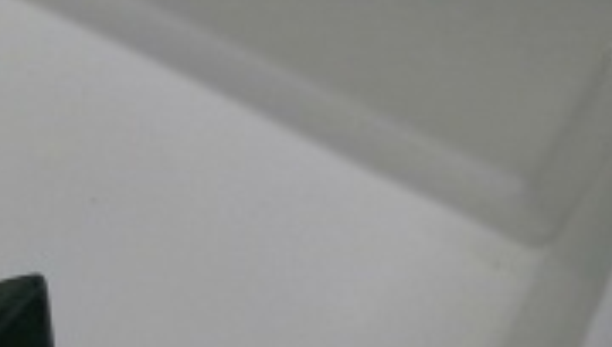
Tell me the distance from the viewpoint to the surface at x=25, y=5.
Answer: 274 mm
Between the surface at x=372, y=328 and the surface at x=321, y=107, how much farther out is the latter?
Answer: 68 mm
Any idea how far the surface at x=321, y=107 is from the surface at x=195, y=250?
Answer: 80 mm
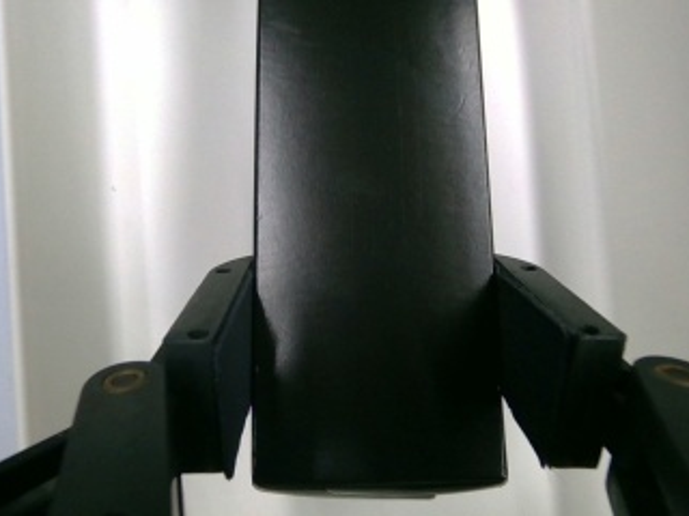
Tell me the distance from the viewpoint to the surface at x=128, y=237.
Answer: 153 mm
Between the surface at x=356, y=67 and the surface at x=580, y=136, how much farther out is the latter?
Answer: 82 mm
Any idea how far the surface at x=649, y=342 is from the surface at x=100, y=44?
Answer: 218 mm
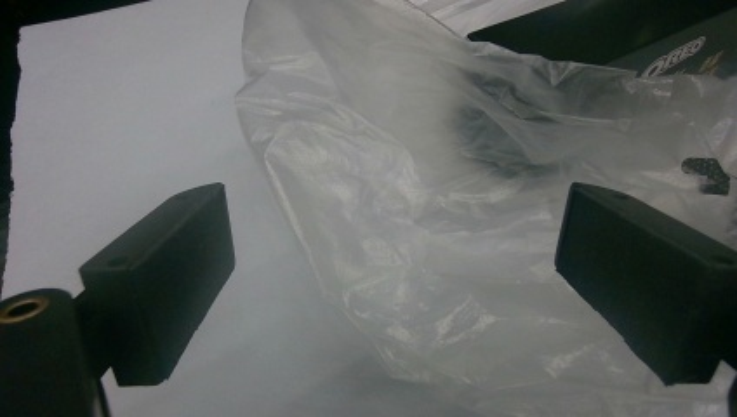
Tell me the distance from the viewpoint to the surface at x=265, y=284.
Answer: 150 mm
Between the surface at x=282, y=330 and the surface at x=51, y=240, how much farther out is the latter?
Answer: 31 mm
Any idea how far the surface at x=265, y=284 is from the surface at x=72, y=77?
Answer: 241 mm
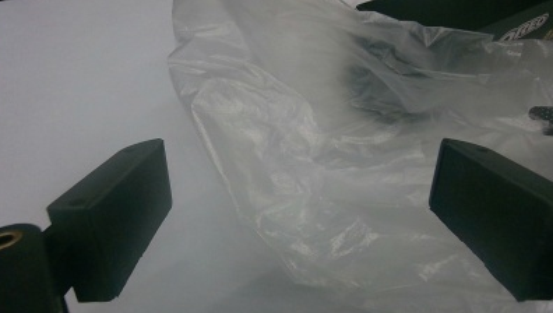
Tell me the distance from the viewpoint to the surface at x=108, y=51.
Answer: 251 mm
Between the surface at x=405, y=59 and the surface at x=289, y=190, how much farther out is the latter?
Answer: 25 mm
Any idea how far the surface at x=108, y=51 is from the surface at x=316, y=133?
Answer: 199 mm
